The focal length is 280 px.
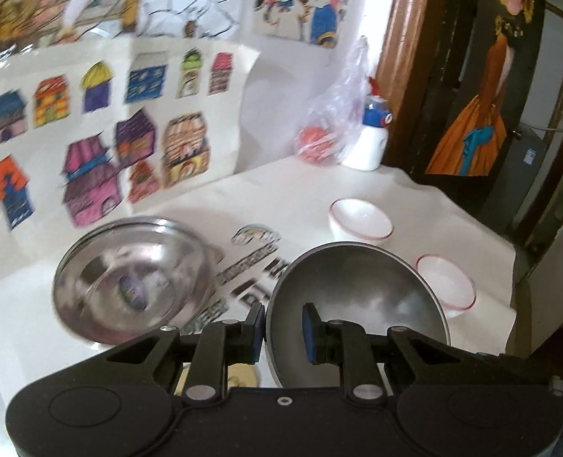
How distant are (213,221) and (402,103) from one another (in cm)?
51.5

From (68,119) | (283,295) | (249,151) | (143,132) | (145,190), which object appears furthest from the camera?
(249,151)

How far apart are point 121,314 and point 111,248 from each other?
84 millimetres

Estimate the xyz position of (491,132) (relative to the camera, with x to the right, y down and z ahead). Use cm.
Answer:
(91.9, -43.8, 95.5)

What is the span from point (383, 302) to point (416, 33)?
0.614 meters

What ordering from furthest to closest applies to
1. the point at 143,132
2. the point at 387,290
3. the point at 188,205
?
the point at 188,205 → the point at 143,132 → the point at 387,290

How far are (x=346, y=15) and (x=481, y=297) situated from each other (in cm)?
60.5

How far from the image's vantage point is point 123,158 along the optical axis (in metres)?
0.309

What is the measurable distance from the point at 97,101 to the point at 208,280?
23.5 cm

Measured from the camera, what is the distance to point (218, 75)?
1.189 feet

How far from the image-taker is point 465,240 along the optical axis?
0.444 meters

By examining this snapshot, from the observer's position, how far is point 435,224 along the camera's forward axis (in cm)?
46.8

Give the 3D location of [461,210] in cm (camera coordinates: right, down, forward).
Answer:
(39.5, -4.5, 53.8)

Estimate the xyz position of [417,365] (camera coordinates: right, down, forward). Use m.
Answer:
(0.038, 0.038, 0.066)

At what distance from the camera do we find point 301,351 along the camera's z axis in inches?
5.97

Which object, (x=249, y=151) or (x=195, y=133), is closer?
(x=195, y=133)

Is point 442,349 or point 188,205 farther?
point 188,205

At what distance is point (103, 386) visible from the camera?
2.06 inches

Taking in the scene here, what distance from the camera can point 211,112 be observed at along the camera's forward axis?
15.40 inches

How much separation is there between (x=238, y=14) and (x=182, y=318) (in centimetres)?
39.4

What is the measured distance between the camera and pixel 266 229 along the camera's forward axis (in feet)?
1.254

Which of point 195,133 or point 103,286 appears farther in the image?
point 195,133

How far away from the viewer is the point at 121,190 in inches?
13.05
